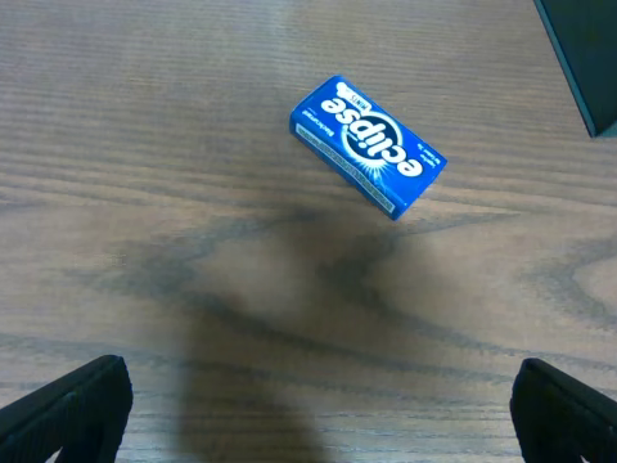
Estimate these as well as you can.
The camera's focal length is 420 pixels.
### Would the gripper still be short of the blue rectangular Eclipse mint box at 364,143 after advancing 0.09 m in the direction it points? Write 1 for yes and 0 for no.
1

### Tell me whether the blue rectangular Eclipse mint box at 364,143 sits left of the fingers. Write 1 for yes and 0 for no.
0

